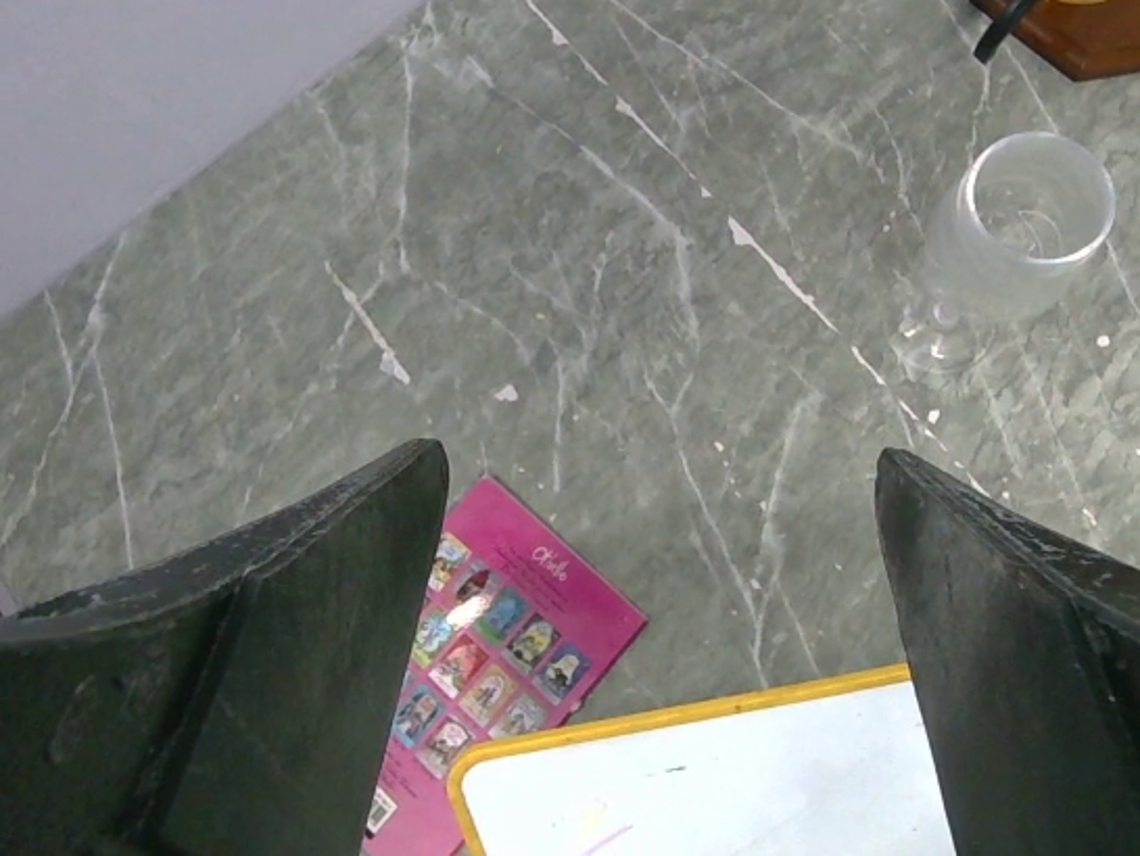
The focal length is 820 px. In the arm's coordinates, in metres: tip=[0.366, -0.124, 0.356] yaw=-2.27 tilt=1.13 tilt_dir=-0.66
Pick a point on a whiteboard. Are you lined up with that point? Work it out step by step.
Whiteboard: at (827, 773)
Spot straight below the gripper: (723, 539)
Offset right in the image: about 0.047 m
Offset up in the image: about -0.101 m
Image right, in the arm's axes = (cos(yaw), sin(yaw)) = (cos(-2.27), sin(-2.27)) = (-0.644, -0.765)
Image up, in the arm's axes = (-sin(yaw), cos(yaw)) = (0.765, -0.644)
Move = offset right * image right + offset up * image up = 0.047 * (-0.644, -0.765) + (-0.101) * (0.765, -0.644) = (-0.108, 0.029) m
Goal = tip + move = (0.366, -0.124) + (-0.108, 0.029) = (0.258, -0.095) m
Distance to move = sqrt((-0.108)^2 + 0.029^2) = 0.112 m
Lined up (within 0.02 m)? 0.112 >= 0.02, so no
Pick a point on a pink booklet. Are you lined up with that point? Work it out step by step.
Pink booklet: at (523, 627)
Spot straight below the gripper: (723, 539)
Offset right in the image: about -0.116 m
Offset up in the image: about -0.050 m
Image right, in the arm's axes = (cos(yaw), sin(yaw)) = (cos(-2.27), sin(-2.27)) = (-0.644, -0.765)
Image up, in the arm's axes = (-sin(yaw), cos(yaw)) = (0.765, -0.644)
Move = offset right * image right + offset up * image up = -0.116 * (-0.644, -0.765) + (-0.050) * (0.765, -0.644) = (0.036, 0.121) m
Goal = tip + move = (0.366, -0.124) + (0.036, 0.121) = (0.402, -0.003) m
Distance to move = sqrt(0.036^2 + 0.121^2) = 0.126 m
Lined up (within 0.02 m)? 0.126 >= 0.02, so no
